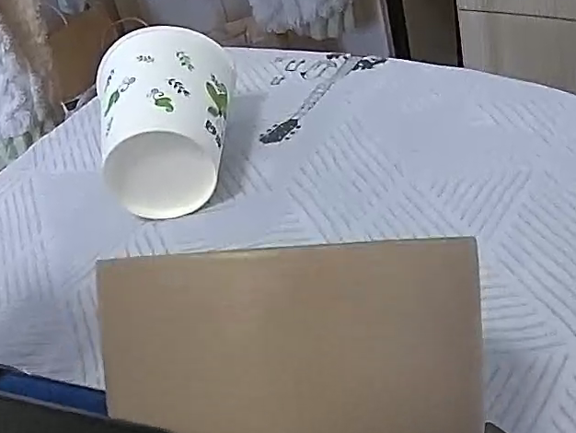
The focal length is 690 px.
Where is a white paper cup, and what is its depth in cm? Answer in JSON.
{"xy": [167, 84], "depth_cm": 30.1}
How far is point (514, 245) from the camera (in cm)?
25.9
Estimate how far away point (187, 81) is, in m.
0.31
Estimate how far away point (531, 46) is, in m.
0.84
